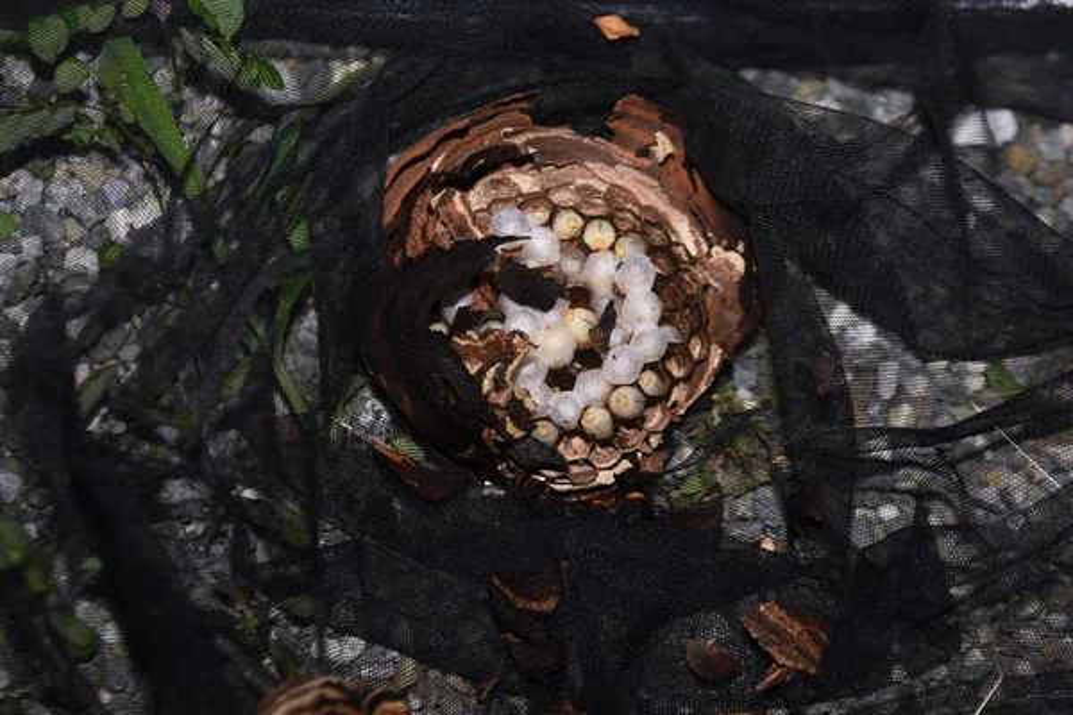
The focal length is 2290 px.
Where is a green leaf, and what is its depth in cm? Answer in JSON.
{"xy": [147, 108], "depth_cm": 57.2}
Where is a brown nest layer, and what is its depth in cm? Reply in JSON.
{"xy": [585, 226], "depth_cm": 60.6}
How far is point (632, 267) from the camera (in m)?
0.594
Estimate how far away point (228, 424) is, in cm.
52.5
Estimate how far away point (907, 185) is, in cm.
57.7
